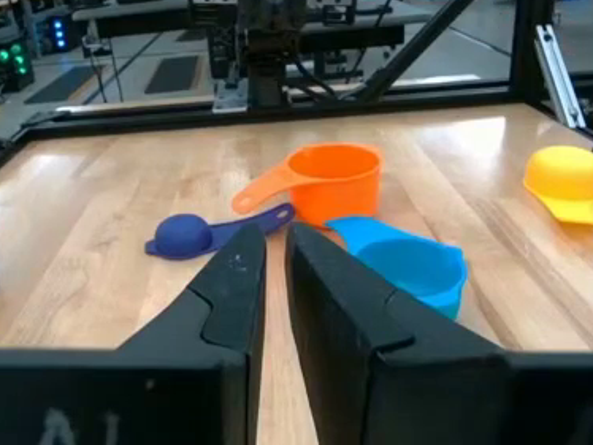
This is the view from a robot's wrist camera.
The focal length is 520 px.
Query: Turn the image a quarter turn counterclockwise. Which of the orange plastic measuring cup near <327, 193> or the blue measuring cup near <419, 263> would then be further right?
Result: The blue measuring cup
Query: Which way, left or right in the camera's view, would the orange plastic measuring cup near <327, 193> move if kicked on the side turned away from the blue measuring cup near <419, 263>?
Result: Right
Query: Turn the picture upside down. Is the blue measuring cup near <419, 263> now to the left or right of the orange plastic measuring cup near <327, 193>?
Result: Left
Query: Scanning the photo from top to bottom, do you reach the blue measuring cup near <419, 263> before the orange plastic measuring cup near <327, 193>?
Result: No
